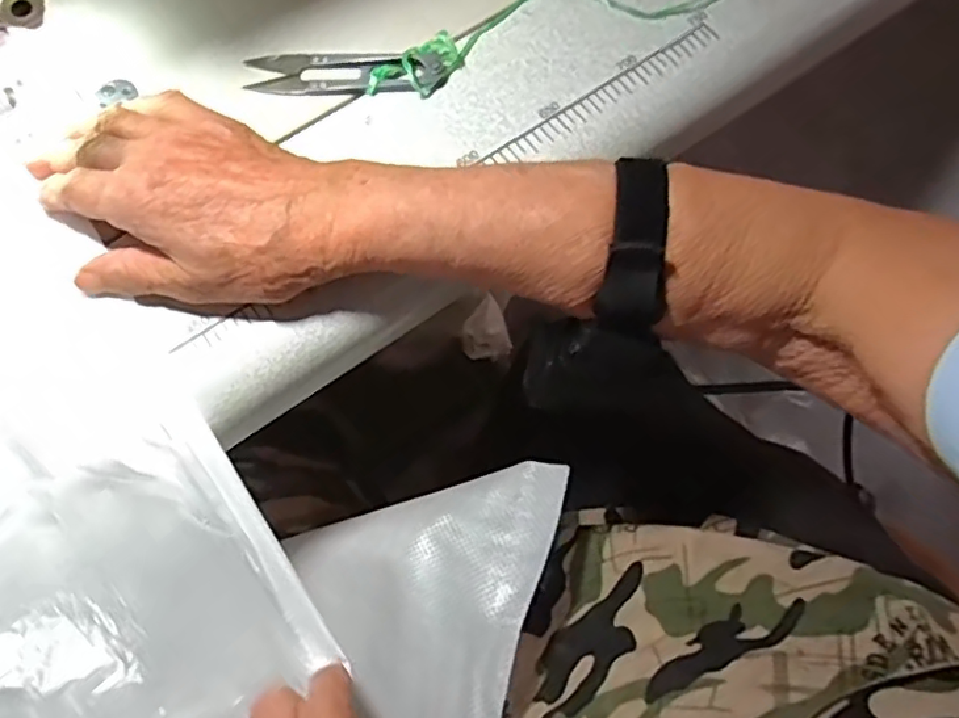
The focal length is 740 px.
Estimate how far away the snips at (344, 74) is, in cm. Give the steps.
Opposite edges: (246, 85), (444, 79)
Actual span ≈ 10.2 cm
Apparent span = √((444 − 246)² + (85 − 79)²) = 198 px
Distance = focal length × actual span / apparent span = 740 × 10.2 / 198 = 38.1 cm
